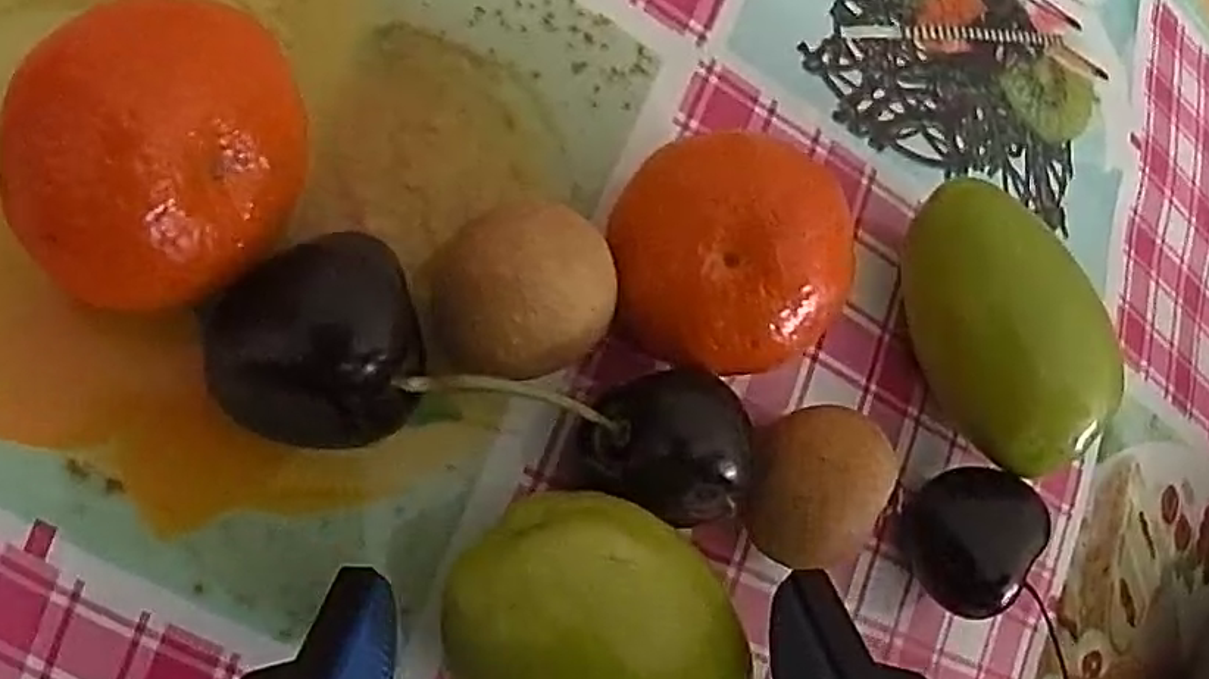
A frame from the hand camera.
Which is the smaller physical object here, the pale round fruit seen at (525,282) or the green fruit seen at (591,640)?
The pale round fruit
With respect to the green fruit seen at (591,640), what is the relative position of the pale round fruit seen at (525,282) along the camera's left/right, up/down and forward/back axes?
Left by 0.9 cm, up by 4.4 cm, forward by 1.2 cm
